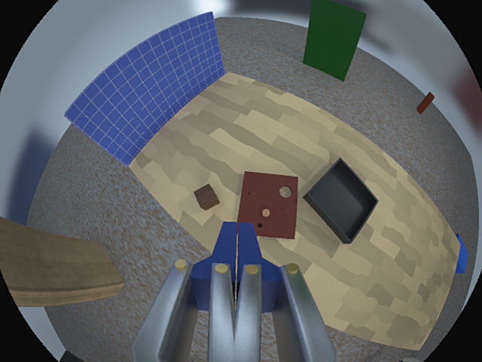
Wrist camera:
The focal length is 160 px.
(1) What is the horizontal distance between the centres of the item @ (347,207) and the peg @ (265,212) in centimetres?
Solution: roughly 21.5 cm
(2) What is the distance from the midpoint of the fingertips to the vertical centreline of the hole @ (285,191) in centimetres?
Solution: roughly 14.6 cm
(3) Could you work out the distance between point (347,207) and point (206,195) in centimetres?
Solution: roughly 37.2 cm
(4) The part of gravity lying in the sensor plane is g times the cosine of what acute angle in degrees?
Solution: roughly 68 degrees
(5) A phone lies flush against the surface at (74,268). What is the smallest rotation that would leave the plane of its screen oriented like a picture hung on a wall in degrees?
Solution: roughly 0 degrees
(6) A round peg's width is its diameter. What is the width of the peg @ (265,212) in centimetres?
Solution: roughly 1.8 cm
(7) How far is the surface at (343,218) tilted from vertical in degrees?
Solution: roughly 90 degrees
